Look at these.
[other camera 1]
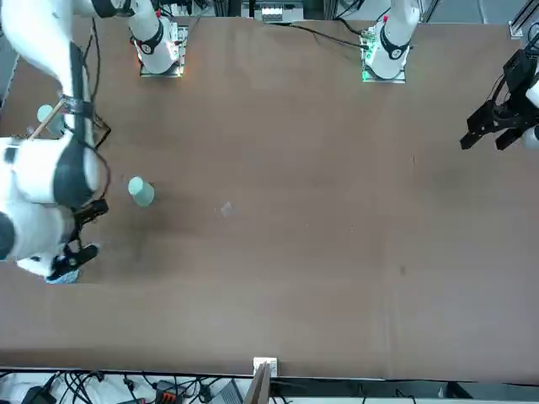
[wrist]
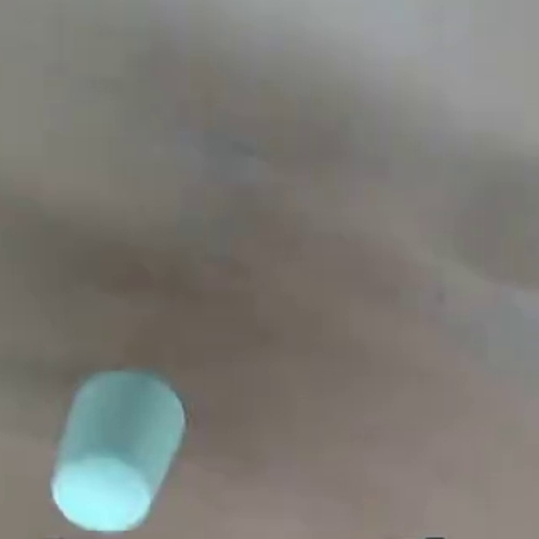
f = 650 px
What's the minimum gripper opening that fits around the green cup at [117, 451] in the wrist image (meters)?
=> About 0.067 m
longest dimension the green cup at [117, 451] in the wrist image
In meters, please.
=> About 0.106 m
